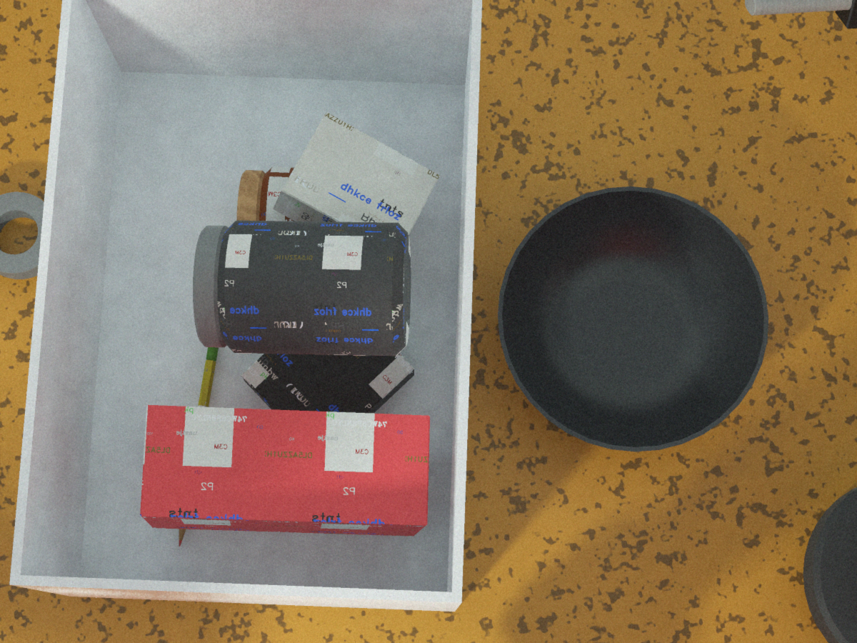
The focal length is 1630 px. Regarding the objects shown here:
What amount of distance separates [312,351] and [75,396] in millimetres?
178

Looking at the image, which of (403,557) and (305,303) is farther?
(403,557)

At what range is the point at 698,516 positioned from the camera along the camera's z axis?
111.5 cm

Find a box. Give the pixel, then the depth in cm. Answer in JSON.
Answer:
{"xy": [354, 180], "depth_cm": 104.2}

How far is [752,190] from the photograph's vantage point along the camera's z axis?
1162mm

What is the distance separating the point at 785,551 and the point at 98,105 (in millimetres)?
557

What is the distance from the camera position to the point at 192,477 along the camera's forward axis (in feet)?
3.228

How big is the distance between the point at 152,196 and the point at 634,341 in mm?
356

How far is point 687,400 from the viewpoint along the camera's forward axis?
1.112 metres

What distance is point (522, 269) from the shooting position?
3.634 feet

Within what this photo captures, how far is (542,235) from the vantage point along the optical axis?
110.8 cm

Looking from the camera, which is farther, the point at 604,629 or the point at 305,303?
the point at 604,629

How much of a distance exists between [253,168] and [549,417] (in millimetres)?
282

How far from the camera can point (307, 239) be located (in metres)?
0.973

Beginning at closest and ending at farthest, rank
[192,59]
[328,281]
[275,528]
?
[328,281] → [275,528] → [192,59]

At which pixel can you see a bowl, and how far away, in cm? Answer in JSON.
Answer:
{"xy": [633, 318], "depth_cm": 113.8}

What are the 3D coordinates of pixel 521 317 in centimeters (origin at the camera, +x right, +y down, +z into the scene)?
(6.4, -0.3, 111.4)

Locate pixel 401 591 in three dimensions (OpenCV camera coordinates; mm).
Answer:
(-16, 155, 935)

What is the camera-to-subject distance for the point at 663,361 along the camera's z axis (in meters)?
1.132
